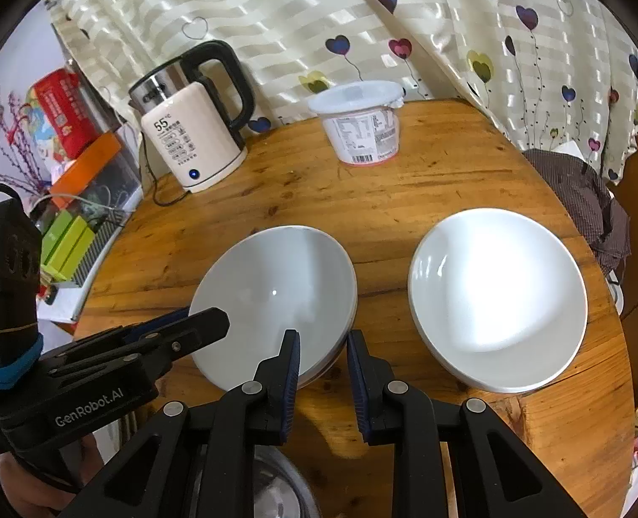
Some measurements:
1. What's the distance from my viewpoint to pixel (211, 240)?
31.1 centimeters
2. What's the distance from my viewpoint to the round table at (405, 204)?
24.8 centimeters
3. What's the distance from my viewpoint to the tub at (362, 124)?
25.6 centimeters
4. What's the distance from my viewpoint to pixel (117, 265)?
37.6 centimeters
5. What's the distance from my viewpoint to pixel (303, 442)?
14.3 centimeters
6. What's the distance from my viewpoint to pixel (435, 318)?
11.9 centimeters
